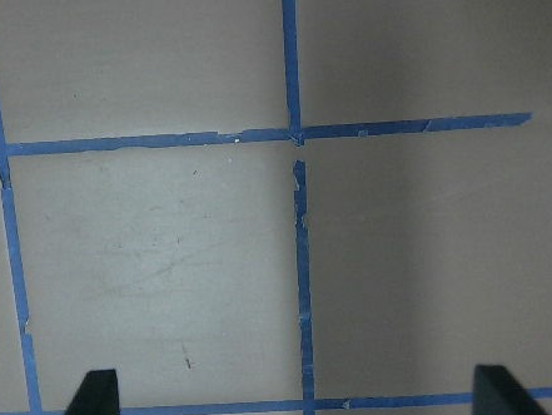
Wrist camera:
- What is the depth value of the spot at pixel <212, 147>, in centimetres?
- Depth: 46.2 centimetres.
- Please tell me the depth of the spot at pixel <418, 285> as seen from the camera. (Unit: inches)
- Looks like 19.5 inches.
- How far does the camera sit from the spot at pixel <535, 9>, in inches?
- It's roughly 17.5 inches from the lens.
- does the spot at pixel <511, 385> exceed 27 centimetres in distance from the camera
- No.
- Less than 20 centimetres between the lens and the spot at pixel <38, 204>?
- No.
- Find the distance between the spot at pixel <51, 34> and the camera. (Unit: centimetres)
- About 43.6 centimetres from the camera.
